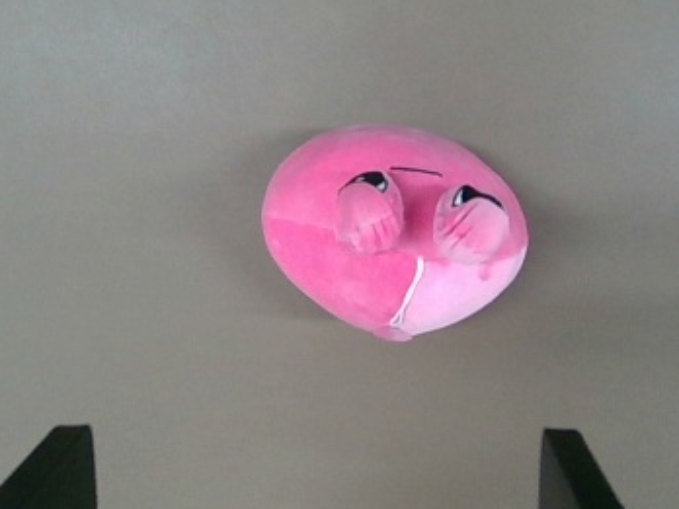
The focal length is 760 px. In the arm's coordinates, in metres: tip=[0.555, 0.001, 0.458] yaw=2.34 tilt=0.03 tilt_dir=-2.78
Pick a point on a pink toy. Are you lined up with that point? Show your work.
Pink toy: pixel (391, 223)
Going straight down, the gripper lands at: (343, 254)
Offset right in the picture ≈ 0.030 m
Offset up in the picture ≈ 0.025 m
Picture right, in the arm's axes = (cos(yaw), sin(yaw)) = (cos(2.34), sin(2.34)) = (-0.696, 0.718)
Picture up, in the arm's axes = (-sin(yaw), cos(yaw)) = (-0.718, -0.696)
Move = offset right × picture right + offset up × picture up = 0.030 × (-0.696, 0.718) + 0.025 × (-0.718, -0.696) = (-0.039, 0.004) m
New position = tip + move = (0.555, 0.001) + (-0.039, 0.004) = (0.516, 0.005) m
Length of the move = √((-0.039)² + 0.004²) = 0.039 m
Lined up (within 0.02 m)? 0.039 ≥ 0.02, so no
